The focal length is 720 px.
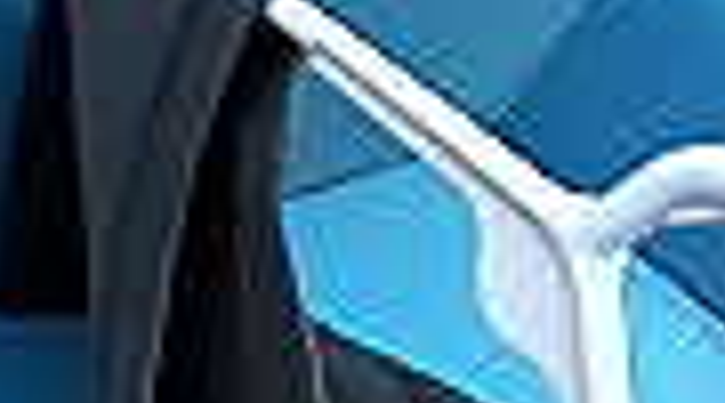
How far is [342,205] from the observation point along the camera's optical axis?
0.64 meters

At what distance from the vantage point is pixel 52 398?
1.352 ft

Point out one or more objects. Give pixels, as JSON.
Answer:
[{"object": "hanger", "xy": [575, 270]}]

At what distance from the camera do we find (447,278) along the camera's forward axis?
0.65 meters

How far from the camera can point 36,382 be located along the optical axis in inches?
16.22

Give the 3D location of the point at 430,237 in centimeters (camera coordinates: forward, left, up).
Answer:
(66.4, -6.4, -3.4)

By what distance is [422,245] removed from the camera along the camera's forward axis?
65.4 cm

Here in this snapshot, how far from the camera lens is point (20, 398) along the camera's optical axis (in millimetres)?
404

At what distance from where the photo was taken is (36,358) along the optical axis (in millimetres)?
419

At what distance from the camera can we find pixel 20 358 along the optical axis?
16.39 inches
